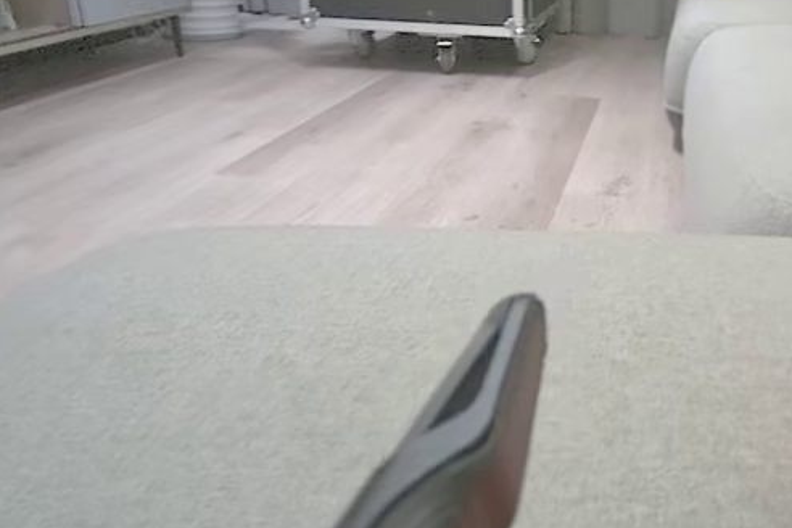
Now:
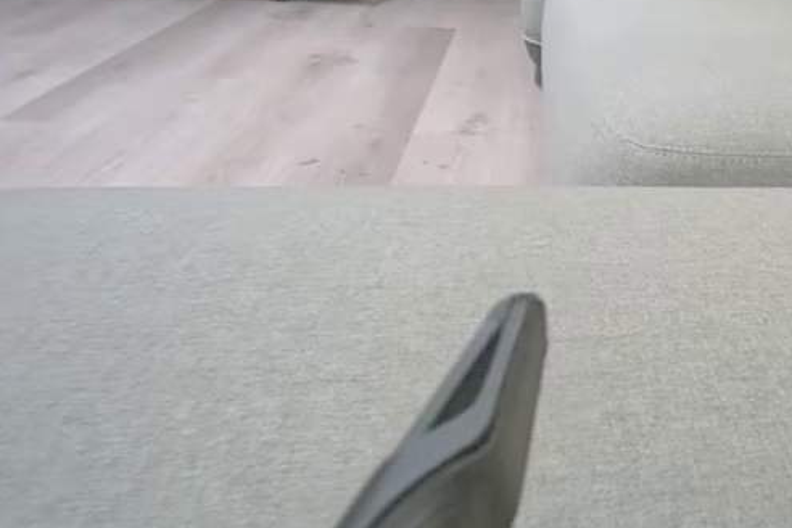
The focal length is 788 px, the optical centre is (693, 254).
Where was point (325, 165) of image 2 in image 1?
[486, 220]
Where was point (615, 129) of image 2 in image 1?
[765, 188]
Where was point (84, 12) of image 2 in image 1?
[281, 82]
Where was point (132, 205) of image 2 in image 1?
[375, 239]
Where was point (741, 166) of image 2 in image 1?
out of view
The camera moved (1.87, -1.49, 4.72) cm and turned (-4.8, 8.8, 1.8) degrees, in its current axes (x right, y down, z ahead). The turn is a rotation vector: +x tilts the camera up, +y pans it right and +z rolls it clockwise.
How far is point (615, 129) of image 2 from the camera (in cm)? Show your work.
Same point in image 1: (765, 188)
Lens distortion: small
Corrected for the turn = (765, 188) rotated by (4.8, -8.8, -1.8) degrees = (641, 121)
Shift in x = 641 - 615 = 26 px
Pixels from centre = 641 - 693 = -52 px
Depth = (focal length * move right - pixels from centre * move ahead) / shift = (788 * 1.87 - (-52) * 4.72) / 26 = (1473.56 - (-245.44)) / 26 = 1719 / 26 = 66.1 cm
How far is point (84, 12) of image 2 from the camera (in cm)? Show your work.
Same point in image 1: (281, 82)
Lens distortion: too large to triangulate
Depth ≈ 205.0 cm
